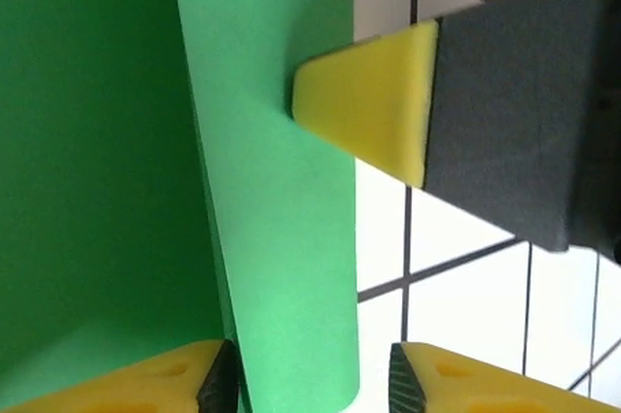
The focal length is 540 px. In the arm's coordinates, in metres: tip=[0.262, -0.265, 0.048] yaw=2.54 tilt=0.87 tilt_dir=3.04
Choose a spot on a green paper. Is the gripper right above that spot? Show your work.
Green paper: pixel (86, 233)
Spot straight below the gripper: (184, 310)
Error right in the image: about -0.021 m
Error up in the image: about 0.021 m
Image right, in the arm's axes = (cos(yaw), sin(yaw)) = (cos(2.54), sin(2.54)) = (-0.824, 0.566)
Image up, in the arm's axes = (-sin(yaw), cos(yaw)) = (-0.566, -0.824)
Move = error right * image right + error up * image up = -0.021 * (-0.824, 0.566) + 0.021 * (-0.566, -0.824) = (0.005, -0.029) m
New position = tip + move = (0.262, -0.265) + (0.005, -0.029) = (0.267, -0.294) m
Length of the move = sqrt(0.005^2 + (-0.029)^2) = 0.029 m
Lined up (within 0.02 m)? 0.029 >= 0.02, so no
